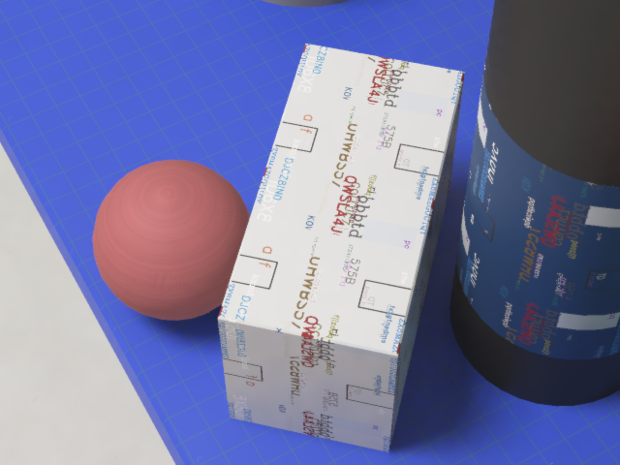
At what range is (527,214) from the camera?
489 millimetres

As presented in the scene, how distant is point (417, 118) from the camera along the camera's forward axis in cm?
56.6

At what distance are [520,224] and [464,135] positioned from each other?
174 mm

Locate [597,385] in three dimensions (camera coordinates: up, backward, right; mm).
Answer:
(-61, -574, 116)

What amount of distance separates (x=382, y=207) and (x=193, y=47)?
0.192m

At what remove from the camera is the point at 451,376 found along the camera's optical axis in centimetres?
59.4

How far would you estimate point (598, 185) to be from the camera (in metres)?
0.458

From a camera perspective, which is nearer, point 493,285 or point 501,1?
point 501,1

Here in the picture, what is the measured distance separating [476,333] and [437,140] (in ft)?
0.264

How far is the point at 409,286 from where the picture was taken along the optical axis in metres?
0.523

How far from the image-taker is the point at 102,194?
64.7 centimetres

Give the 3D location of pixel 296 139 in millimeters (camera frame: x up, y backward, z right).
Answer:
(36, -560, -5)

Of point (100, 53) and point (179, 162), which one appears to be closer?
point (179, 162)

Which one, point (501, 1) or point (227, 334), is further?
point (227, 334)

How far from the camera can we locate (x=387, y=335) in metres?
0.511

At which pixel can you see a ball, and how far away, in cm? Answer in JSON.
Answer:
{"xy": [170, 238], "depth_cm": 55.9}

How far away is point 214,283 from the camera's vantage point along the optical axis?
0.571m

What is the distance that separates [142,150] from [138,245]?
0.108 metres
